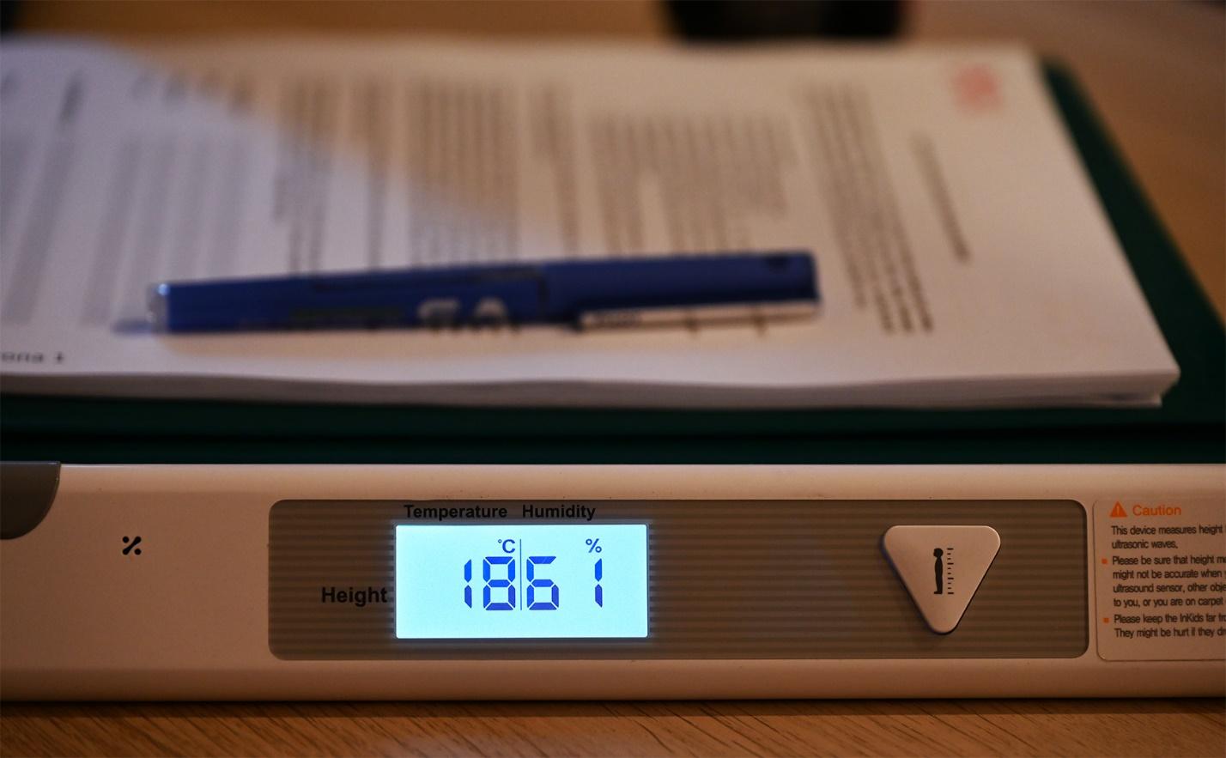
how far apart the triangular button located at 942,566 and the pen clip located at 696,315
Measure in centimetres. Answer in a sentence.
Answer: The distance of the triangular button located at 942,566 from the pen clip located at 696,315 is about 7.0cm.
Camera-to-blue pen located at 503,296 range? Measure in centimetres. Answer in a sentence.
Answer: The estimated depth of the blue pen located at 503,296 from the camera is 32.7cm.
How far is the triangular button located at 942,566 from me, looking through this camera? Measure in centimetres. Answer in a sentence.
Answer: Judging by eye, the triangular button located at 942,566 is 29.6cm from the camera.
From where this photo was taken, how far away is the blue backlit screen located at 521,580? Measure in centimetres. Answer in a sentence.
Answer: The blue backlit screen located at 521,580 sits 29.5cm from the camera.
